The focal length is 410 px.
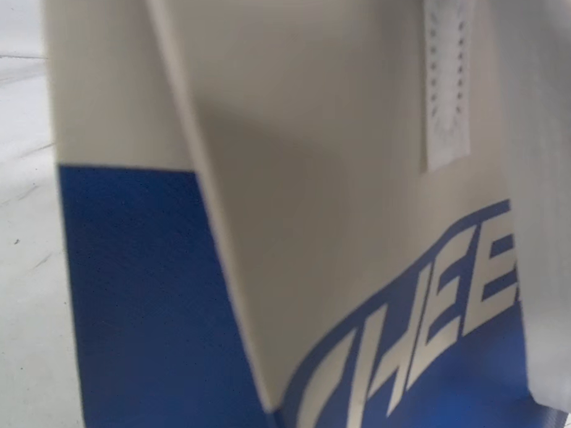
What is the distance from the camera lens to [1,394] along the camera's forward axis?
0.727 feet

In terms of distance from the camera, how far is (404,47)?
0.209 ft

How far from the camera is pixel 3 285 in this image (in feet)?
0.880

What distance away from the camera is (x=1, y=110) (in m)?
0.384
